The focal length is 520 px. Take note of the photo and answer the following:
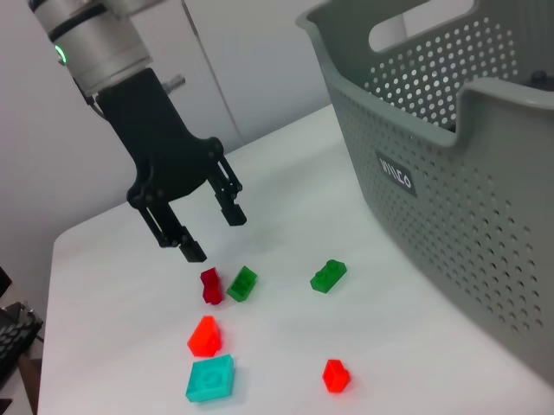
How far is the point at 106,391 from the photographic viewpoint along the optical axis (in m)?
0.443

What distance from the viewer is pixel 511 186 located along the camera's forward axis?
0.237m

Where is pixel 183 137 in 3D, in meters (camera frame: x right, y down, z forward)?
(-0.079, -0.058, 0.422)

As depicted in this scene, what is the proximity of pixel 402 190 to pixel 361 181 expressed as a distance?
0.422 ft

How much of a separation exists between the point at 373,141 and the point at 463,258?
4.39 inches

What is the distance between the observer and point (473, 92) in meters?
0.215

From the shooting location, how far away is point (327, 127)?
2.425 ft

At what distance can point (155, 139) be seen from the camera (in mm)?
409

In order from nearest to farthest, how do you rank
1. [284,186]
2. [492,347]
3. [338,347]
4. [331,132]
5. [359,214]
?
[492,347] → [338,347] → [359,214] → [284,186] → [331,132]

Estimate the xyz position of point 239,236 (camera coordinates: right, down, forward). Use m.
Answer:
(-0.048, 0.029, 0.577)

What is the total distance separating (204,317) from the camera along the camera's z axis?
0.449 metres

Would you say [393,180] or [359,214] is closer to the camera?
[393,180]

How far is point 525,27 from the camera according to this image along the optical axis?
1.683 feet

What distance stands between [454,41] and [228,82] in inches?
14.27

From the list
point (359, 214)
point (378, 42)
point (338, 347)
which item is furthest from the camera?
point (378, 42)

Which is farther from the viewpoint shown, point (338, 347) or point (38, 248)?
point (38, 248)

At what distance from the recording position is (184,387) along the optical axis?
41.4 centimetres

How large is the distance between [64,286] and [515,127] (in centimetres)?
55.3

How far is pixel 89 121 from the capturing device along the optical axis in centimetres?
73.6

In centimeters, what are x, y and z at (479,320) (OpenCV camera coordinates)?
(13.1, 7.3, 35.1)

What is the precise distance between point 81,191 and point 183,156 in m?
0.410

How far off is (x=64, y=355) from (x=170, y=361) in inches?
5.12

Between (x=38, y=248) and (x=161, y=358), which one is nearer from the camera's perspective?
(x=161, y=358)
